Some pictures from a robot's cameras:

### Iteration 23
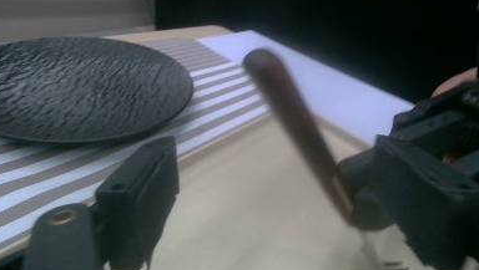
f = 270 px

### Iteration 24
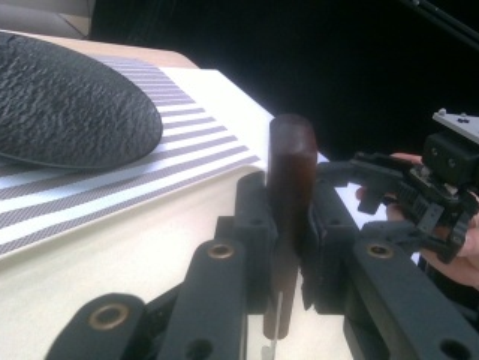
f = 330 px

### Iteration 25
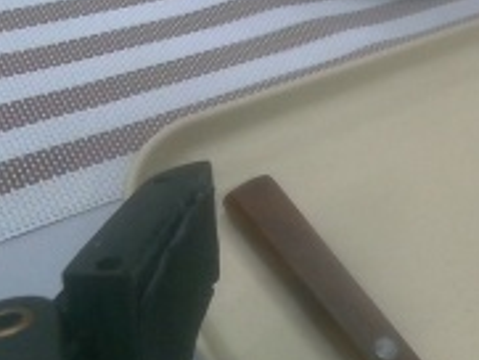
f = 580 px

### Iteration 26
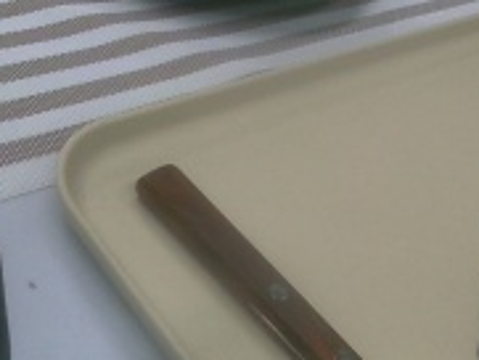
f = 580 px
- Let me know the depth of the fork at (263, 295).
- It's about 17.2 centimetres away.
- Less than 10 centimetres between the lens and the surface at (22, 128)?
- no
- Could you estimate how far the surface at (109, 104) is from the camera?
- Roughly 23.7 centimetres.
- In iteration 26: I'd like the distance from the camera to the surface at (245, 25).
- The depth is 31.2 centimetres.
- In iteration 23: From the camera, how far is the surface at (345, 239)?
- It's about 20.7 centimetres away.
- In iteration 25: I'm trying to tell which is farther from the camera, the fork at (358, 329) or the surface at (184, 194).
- Looks like the fork at (358, 329).
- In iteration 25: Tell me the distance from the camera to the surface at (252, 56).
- It's roughly 22.1 centimetres from the lens.
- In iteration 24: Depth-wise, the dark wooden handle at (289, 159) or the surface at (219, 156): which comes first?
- The dark wooden handle at (289, 159), it seems.
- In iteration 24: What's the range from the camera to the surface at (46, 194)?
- Depth: 25.0 centimetres.
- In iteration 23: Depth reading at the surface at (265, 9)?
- Approximately 86.8 centimetres.
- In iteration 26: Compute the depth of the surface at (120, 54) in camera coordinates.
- That's 26.4 centimetres.
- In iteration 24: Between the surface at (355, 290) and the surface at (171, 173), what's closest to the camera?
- I'd say the surface at (355, 290).
